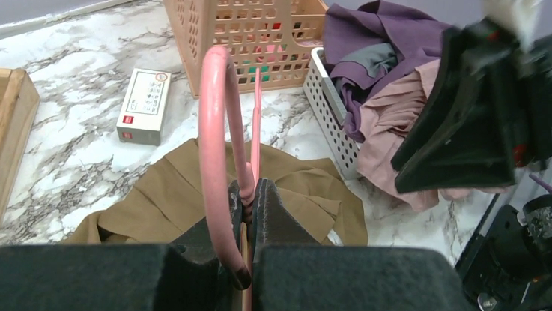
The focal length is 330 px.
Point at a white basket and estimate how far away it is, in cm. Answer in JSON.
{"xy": [326, 105], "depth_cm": 50.4}
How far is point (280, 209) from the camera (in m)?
0.105
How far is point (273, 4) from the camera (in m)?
0.424
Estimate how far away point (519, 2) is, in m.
0.174
